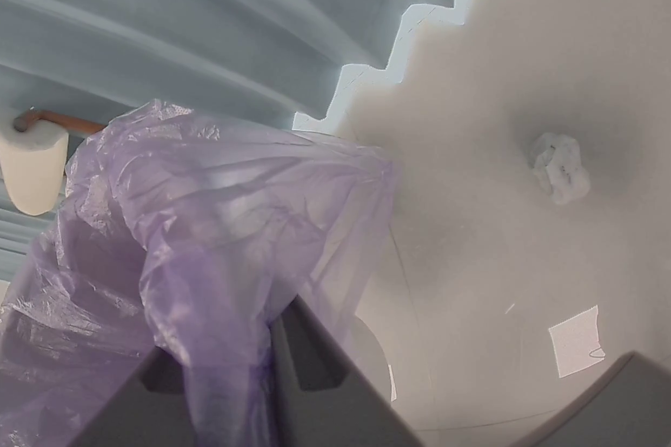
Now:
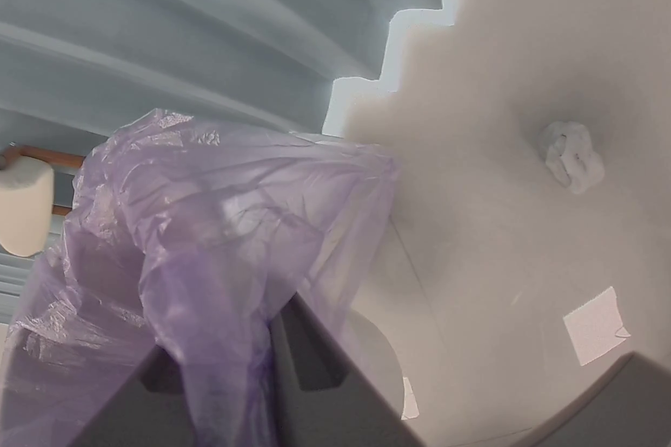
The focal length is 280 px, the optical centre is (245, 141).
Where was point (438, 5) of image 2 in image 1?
[450, 4]
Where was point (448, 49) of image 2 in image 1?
[455, 48]
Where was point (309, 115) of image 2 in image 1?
[315, 97]
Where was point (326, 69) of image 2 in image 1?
[335, 54]
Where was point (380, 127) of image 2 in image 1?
[382, 116]
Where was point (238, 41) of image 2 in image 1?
[252, 23]
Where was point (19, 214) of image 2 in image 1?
[34, 175]
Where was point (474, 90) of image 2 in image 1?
[475, 90]
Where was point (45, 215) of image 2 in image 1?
[58, 178]
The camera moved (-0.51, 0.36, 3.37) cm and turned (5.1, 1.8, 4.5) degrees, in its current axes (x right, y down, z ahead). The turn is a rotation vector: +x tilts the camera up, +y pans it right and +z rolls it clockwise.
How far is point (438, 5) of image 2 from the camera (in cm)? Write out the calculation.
Same point in image 1: (450, 4)
Lens distortion: too large to triangulate
Depth ≈ 48.9 cm
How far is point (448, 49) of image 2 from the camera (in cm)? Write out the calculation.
Same point in image 1: (455, 48)
Lens distortion: too large to triangulate
Depth ≈ 46.5 cm
